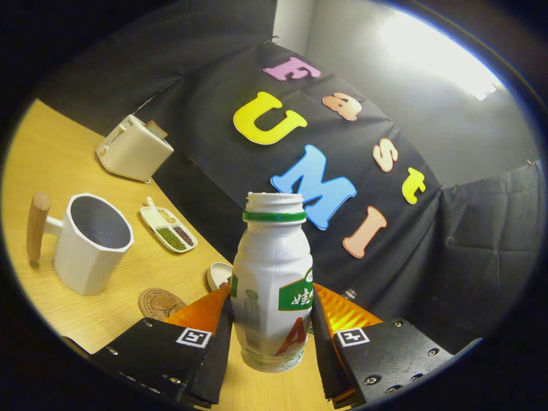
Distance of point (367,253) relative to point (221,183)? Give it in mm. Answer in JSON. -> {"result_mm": 753}
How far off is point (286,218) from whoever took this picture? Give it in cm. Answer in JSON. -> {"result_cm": 9.8}
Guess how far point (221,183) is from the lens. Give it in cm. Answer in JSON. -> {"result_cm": 75.0}
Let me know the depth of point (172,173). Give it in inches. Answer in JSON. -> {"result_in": 28.9}
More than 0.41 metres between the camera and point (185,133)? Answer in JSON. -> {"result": true}
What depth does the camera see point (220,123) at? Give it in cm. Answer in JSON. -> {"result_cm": 77.4}
